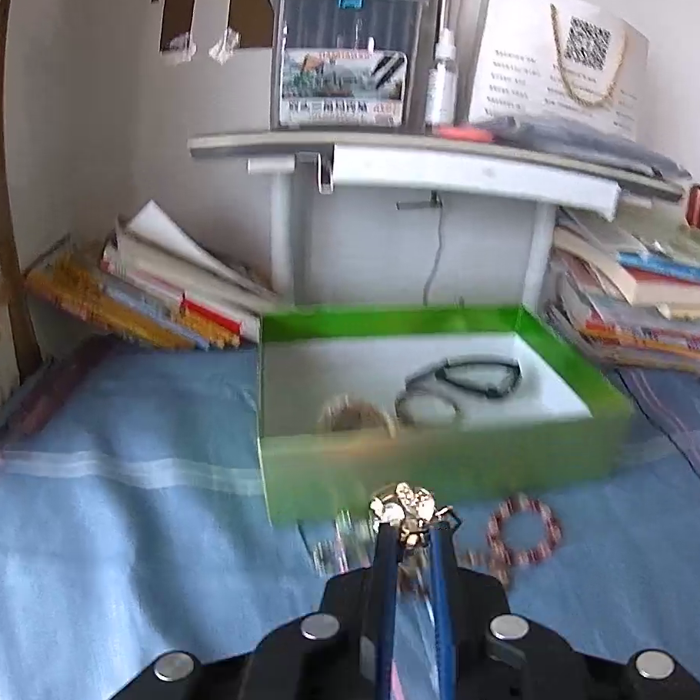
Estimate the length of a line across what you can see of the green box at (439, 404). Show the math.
Actual span ~ 29.3 cm
Edge pixels: (260, 418), (617, 391)
Span in the image = sqrt((617 - 260)**2 + (418 - 391)**2) = 358 px
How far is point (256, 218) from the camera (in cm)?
56.8
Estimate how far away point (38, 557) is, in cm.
24.7
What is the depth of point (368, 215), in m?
0.605
